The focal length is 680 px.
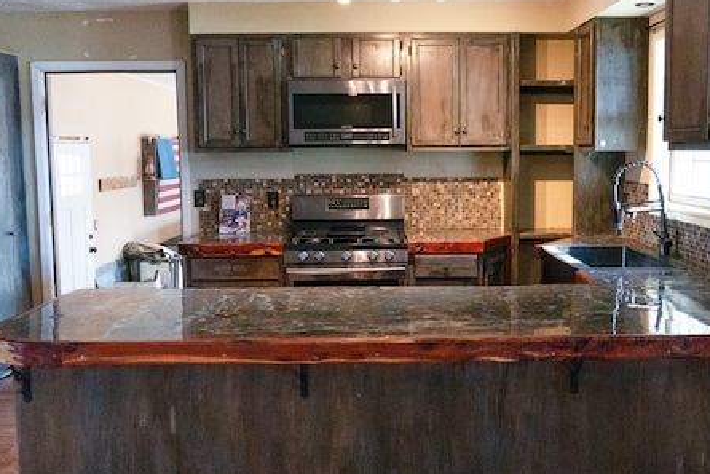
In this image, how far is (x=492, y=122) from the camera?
4484 mm

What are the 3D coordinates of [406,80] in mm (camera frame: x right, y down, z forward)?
(338, -1029, 4435)

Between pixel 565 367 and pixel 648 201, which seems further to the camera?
pixel 648 201

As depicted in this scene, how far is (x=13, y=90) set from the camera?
15.7ft

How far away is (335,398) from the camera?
218 cm

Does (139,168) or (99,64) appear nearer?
(99,64)

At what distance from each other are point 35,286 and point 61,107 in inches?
60.9

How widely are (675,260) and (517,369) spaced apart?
5.20ft

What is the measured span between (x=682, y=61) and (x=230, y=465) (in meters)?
2.29

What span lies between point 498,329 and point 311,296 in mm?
776

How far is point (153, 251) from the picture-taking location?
23.3 feet

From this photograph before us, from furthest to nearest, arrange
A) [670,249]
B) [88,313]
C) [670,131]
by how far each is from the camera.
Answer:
[670,249]
[670,131]
[88,313]

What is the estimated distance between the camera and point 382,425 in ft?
7.17

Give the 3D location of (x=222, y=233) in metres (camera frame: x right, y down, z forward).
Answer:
(-0.92, -0.02, 4.79)

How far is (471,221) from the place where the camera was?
15.8 feet

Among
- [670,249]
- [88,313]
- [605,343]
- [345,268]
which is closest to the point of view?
[605,343]

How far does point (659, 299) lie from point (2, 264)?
4.08 meters

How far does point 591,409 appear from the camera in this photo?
215 cm

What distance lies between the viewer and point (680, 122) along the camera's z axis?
2690 millimetres

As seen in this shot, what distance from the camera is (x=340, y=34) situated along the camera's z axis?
448 centimetres

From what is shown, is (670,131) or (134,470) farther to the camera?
(670,131)

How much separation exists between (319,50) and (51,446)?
3046 mm

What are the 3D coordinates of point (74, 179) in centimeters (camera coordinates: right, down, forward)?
(-230, -47, 571)
